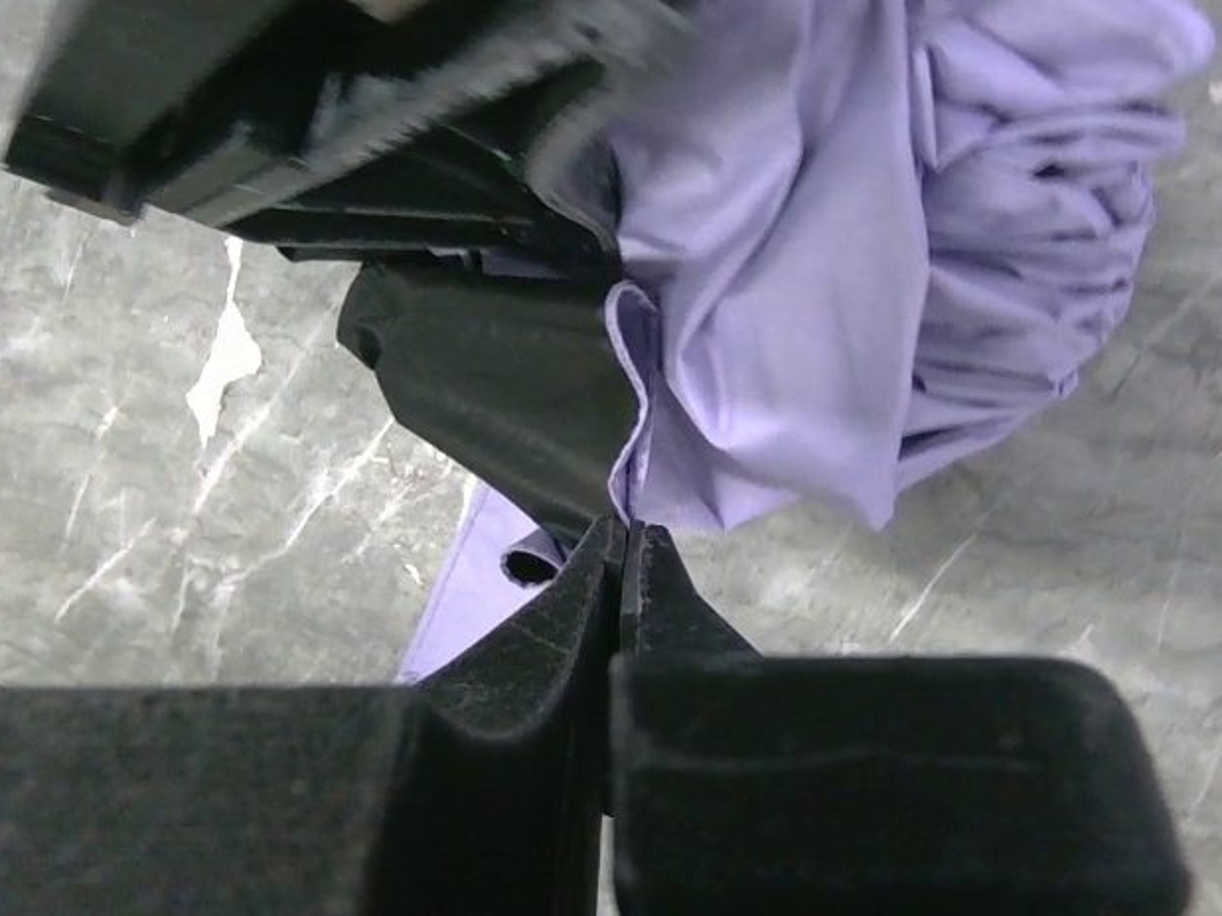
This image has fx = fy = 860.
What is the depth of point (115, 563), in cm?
24.9
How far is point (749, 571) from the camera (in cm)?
20.6
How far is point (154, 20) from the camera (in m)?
0.070
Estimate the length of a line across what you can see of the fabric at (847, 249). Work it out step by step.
True span ≈ 8.3 cm
Edge pixels: (622, 249), (1140, 249)
Span in pixels = 1140 - 622 = 518 px
